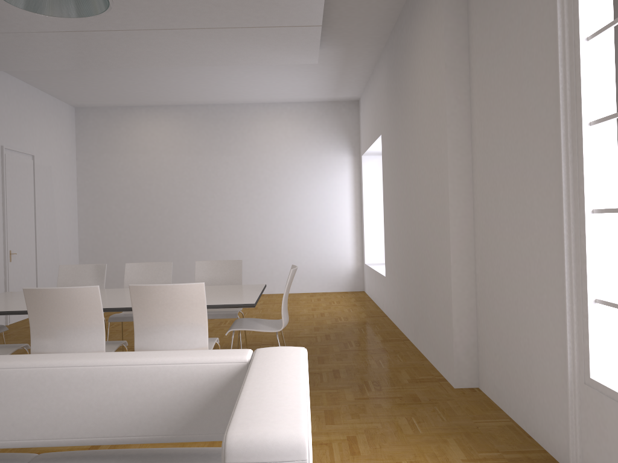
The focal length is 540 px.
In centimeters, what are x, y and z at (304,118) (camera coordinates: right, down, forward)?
(-8, -187, 981)

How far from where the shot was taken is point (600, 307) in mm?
2438

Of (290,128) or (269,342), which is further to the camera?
(290,128)

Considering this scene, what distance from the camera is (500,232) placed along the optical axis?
350 centimetres

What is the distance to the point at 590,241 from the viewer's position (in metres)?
2.47

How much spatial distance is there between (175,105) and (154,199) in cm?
176

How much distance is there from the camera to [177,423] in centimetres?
169

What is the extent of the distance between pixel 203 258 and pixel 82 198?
2.46m

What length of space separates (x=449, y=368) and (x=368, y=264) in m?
5.25

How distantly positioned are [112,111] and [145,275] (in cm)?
543

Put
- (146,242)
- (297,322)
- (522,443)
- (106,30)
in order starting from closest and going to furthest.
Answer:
(522,443) → (106,30) → (297,322) → (146,242)

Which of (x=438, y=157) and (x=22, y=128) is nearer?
(x=438, y=157)

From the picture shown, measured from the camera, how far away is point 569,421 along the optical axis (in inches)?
102

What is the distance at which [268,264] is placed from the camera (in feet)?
32.1

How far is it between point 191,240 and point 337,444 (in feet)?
23.4

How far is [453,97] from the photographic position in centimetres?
405

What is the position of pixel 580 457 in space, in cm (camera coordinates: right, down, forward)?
(129, 113, 255)

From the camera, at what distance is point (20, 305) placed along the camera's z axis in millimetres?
3995

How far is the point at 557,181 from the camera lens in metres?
2.71

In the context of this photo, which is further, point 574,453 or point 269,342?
point 269,342

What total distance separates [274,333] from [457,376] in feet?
8.88

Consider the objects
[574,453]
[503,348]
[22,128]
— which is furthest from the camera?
[22,128]

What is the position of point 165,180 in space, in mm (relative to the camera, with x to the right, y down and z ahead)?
(-2625, -726, 9760)
